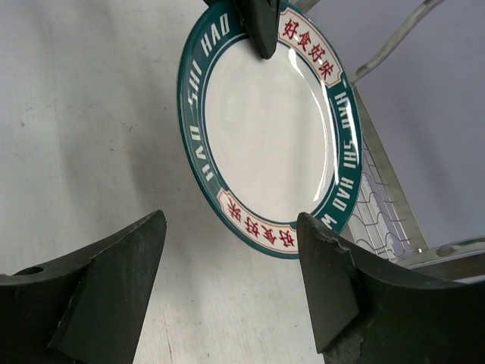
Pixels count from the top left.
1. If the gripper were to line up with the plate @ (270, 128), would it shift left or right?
right
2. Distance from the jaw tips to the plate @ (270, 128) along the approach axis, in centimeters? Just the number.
10
